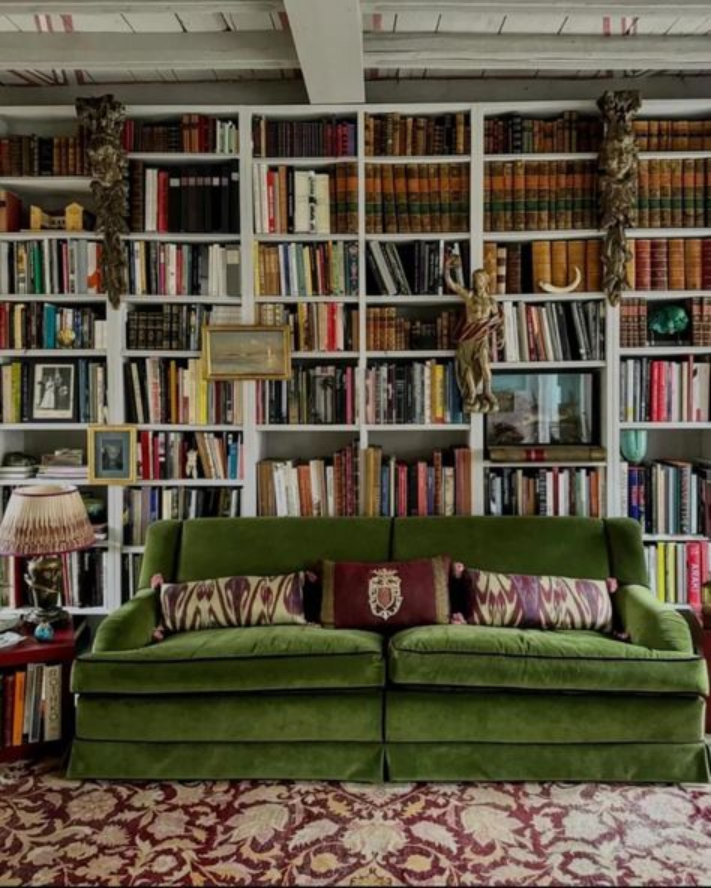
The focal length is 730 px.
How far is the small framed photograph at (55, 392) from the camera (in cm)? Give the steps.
Edge pixels: (53, 363), (53, 421)
Real span ≈ 26.9 cm
Apparent span = 421 − 363 = 58 px
Distance from the camera = focal length × real span / apparent span = 730 × 26.9 / 58 = 338.6 cm
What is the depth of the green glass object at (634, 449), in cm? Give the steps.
Edge pixels: (633, 429), (633, 464)
Real span ≈ 16.0 cm
Apparent span = 464 − 429 = 35 px
Distance from the camera = focal length × real span / apparent span = 730 × 16.0 / 35 = 333.7 cm
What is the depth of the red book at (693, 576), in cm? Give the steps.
Edge pixels: (694, 541), (695, 609)
Real span ≈ 31.1 cm
Apparent span = √((695 − 694)² + (609 − 541)²) = 68 px
Distance from the camera = focal length × real span / apparent span = 730 × 31.1 / 68 = 333.9 cm
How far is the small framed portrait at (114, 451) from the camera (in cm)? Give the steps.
Edge pixels: (111, 426), (111, 484)
Real span ≈ 26.8 cm
Apparent span = 484 − 426 = 58 px
Distance from the camera = focal length × real span / apparent span = 730 × 26.8 / 58 = 337.3 cm
